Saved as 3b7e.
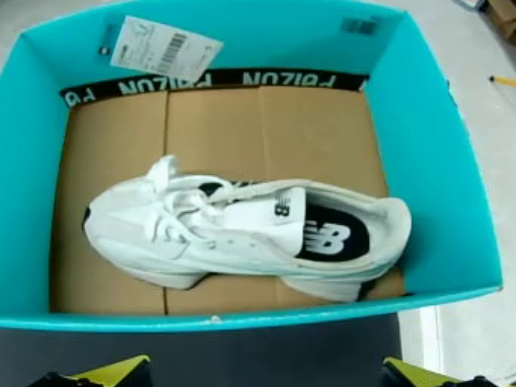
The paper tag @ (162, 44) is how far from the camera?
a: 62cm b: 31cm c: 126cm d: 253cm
b
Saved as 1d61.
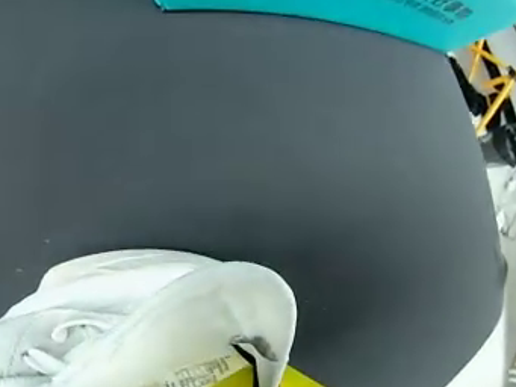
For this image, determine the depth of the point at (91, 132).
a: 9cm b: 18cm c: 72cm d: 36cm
b
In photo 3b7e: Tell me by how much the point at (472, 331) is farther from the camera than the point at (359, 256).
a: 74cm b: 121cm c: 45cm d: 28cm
a
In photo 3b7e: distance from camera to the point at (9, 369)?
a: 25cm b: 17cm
a
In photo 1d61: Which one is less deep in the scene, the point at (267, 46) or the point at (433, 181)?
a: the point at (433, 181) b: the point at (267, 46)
b
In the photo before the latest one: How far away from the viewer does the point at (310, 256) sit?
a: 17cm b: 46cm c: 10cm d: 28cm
d
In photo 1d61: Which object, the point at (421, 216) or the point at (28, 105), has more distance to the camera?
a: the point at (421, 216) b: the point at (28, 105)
a
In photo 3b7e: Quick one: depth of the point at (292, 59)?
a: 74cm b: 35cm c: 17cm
b
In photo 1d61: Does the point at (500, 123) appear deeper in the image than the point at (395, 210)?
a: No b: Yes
b
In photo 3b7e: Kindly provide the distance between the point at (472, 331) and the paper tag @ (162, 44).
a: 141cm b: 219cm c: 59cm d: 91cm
a
